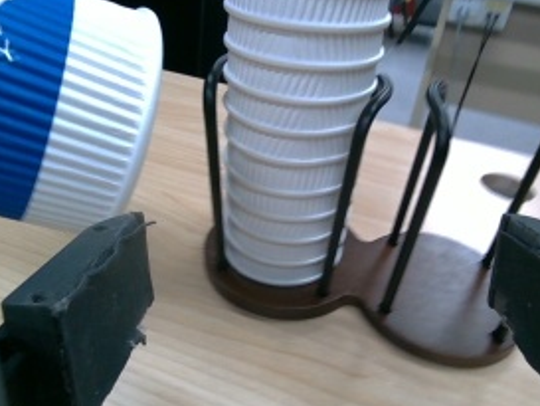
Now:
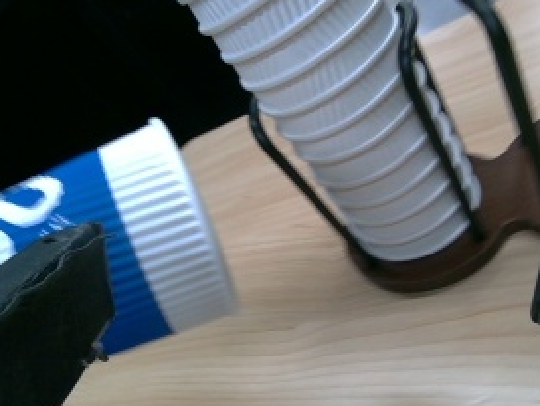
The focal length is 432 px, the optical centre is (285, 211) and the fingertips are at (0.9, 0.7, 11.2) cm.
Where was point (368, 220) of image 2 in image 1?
[244, 225]
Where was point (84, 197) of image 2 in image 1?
[32, 21]
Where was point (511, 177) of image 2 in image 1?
[369, 261]
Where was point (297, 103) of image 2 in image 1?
[262, 88]
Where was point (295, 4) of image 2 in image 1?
[322, 10]
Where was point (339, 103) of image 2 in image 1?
[295, 114]
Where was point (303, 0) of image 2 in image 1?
[330, 12]
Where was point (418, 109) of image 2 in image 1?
[349, 163]
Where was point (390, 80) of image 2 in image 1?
[345, 125]
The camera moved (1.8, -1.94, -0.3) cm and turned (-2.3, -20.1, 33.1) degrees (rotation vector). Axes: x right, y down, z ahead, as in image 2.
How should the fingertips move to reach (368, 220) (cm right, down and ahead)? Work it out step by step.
In image 1: (244, 225)
Lens distortion: small
Without the rotation = (244, 225) rotated by (2.3, 20.1, -33.1) degrees = (399, 185)
Parallax in y = 185 − 220 = -35 px
Pixels from centre = 185 − 211 = -26 px
Depth = (focal length × move down − pixels from centre × move ahead) / parallax = (432 × (-1.94) − (-26) × (-0.3)) / (-35) = (-838.08 − 7.8) / (-35) = -845.88 / (-35) = 24.2 cm
Right of the camera = (x − centre x) × depth / focal length = (368 − 285) × 24.2 / 432 = 4.6 cm
Down from the camera = (y − centre y) × depth / focal length = (220 − 211) × 24.2 / 432 = 0.5 cm
Offset = (right, down, depth) − fingertips = (4.6, 0.5, 24.2) − (0.9, 0.7, 11.2) = (3.7, -0.2, 13.0) cm
Between the fingers? no
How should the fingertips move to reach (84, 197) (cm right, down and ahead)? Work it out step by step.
In image 1: (32, 21)
Lens distortion: small
Without the rotation = (32, 21) rotated by (2.3, 20.1, -33.1) degrees = (143, 139)
Parallax in x = 143 − 84 = 59 px
Pixels from centre = 143 − 285 = -142 px
Depth = (focal length × move right − pixels from centre × move ahead) / parallax = (432 × 1.8 − (-142) × (-0.3)) / 59 = (777.6 − 42.6) / 59 = 735 / 59 = 12.5 cm
Right of the camera = (x − centre x) × depth / focal length = (84 − 285) × 12.5 / 432 = -5.8 cm
Down from the camera = (y − centre y) × depth / focal length = (197 − 211) × 12.5 / 432 = -0.4 cm
Offset = (right, down, depth) − fingertips = (-5.8, -0.4, 12.5) − (0.9, 0.7, 11.2) = (-6.7, -1.1, 1.3) cm
Between the fingers? no
